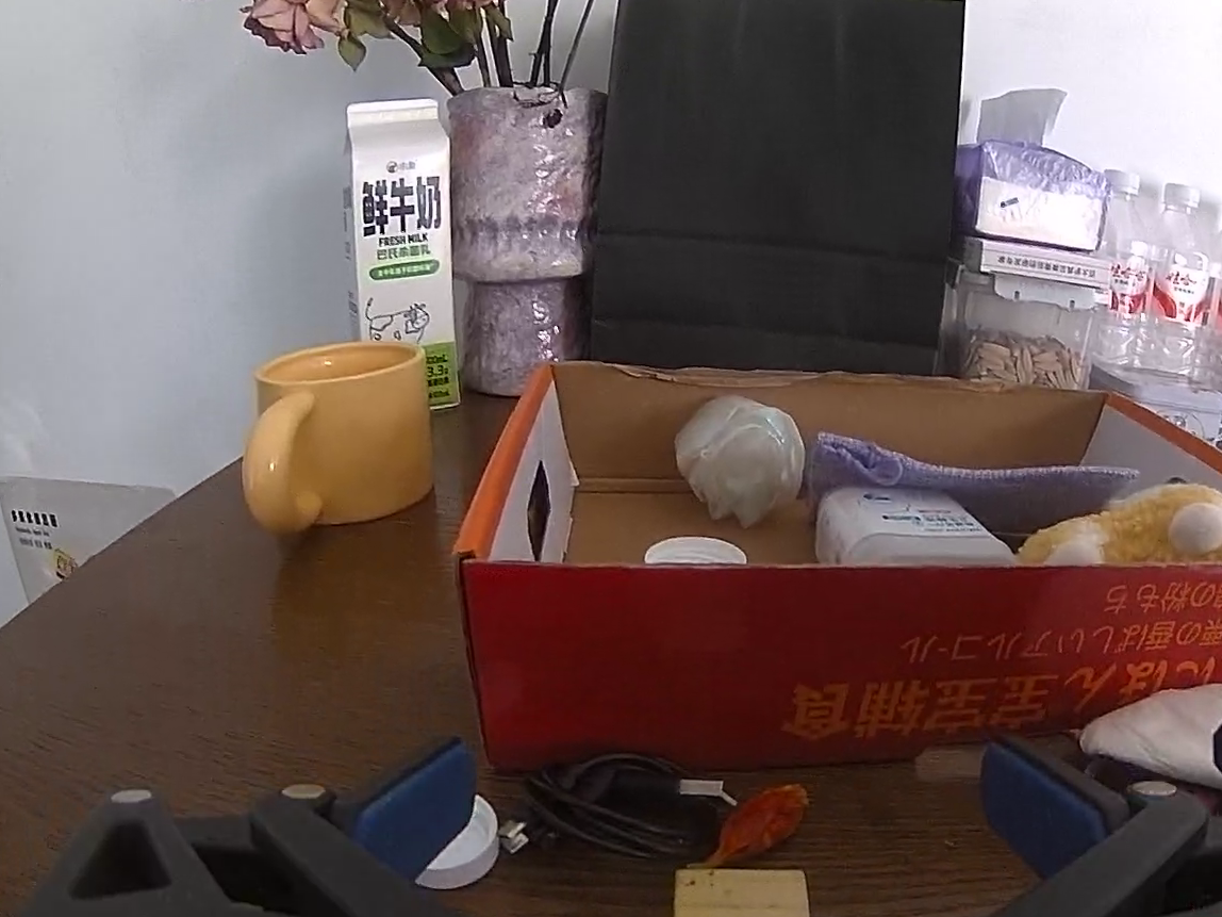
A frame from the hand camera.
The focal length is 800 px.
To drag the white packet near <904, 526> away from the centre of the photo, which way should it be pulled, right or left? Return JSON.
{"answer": "right"}
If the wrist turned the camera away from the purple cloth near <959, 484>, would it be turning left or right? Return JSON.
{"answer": "left"}
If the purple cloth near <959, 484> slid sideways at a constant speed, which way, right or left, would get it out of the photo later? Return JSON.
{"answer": "left"}
